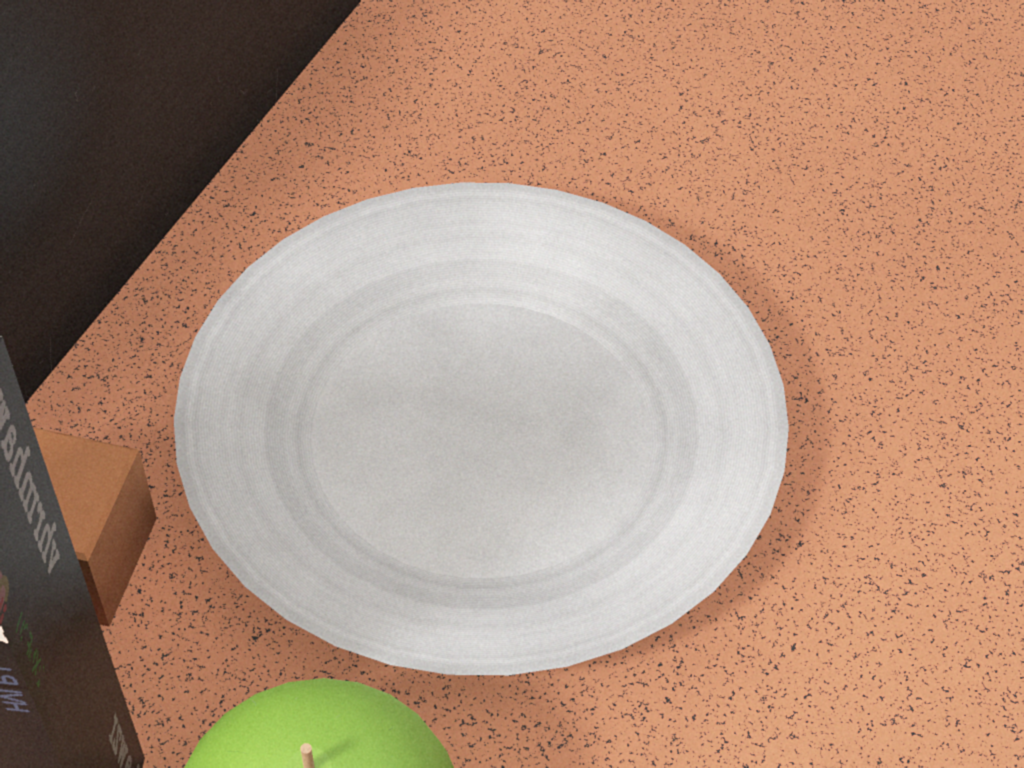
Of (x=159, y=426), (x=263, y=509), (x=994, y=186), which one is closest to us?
(x=263, y=509)

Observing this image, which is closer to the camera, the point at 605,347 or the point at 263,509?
the point at 263,509

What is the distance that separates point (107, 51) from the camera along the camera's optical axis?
509mm

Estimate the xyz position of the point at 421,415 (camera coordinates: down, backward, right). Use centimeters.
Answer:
(1.0, -53.5, -2.8)

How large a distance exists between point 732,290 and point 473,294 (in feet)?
0.276

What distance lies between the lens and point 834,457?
53.3 cm

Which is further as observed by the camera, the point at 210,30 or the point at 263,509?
the point at 210,30

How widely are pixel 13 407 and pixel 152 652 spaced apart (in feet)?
0.556

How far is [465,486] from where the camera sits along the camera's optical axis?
51.9 cm

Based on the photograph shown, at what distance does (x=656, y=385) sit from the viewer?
21.30 inches

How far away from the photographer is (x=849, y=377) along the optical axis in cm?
55.3

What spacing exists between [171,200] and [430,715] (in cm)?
20.6

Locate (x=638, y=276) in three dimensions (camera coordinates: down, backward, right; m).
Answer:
(-0.035, -0.559, 0.041)

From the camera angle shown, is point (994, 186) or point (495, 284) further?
point (994, 186)

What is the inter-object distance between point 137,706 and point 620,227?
0.217 meters

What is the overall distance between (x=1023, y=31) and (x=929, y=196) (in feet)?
0.329

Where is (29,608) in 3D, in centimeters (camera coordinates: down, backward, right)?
(4.6, -35.5, -9.9)

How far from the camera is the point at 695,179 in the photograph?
1.985ft

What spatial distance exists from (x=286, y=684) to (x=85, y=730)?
0.160 feet

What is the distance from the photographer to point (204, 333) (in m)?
0.533

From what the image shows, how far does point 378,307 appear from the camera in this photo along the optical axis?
55.8 cm

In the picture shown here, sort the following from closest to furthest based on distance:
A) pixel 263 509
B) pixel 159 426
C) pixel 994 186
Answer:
pixel 263 509
pixel 159 426
pixel 994 186

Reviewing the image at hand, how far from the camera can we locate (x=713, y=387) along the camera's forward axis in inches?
20.98
